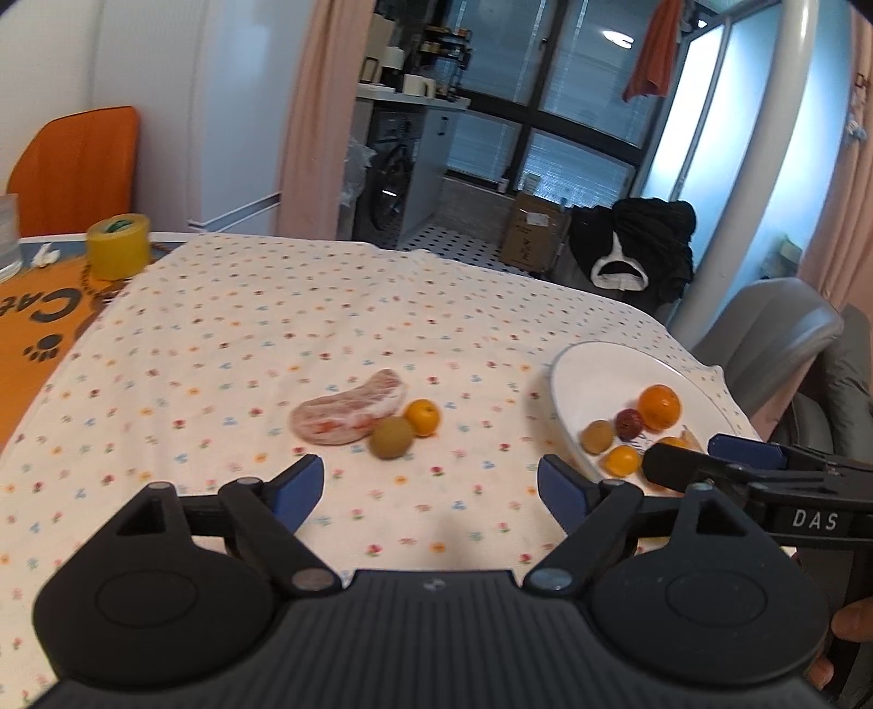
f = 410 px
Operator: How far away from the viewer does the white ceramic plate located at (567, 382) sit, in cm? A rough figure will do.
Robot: 32
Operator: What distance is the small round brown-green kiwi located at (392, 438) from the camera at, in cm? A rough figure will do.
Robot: 25
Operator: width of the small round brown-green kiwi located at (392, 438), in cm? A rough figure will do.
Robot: 3
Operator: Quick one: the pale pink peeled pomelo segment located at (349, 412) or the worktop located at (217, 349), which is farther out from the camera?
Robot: worktop
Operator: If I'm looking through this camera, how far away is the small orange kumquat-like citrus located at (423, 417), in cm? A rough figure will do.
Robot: 26
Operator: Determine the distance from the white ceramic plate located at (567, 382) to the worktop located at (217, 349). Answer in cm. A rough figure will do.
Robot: 28
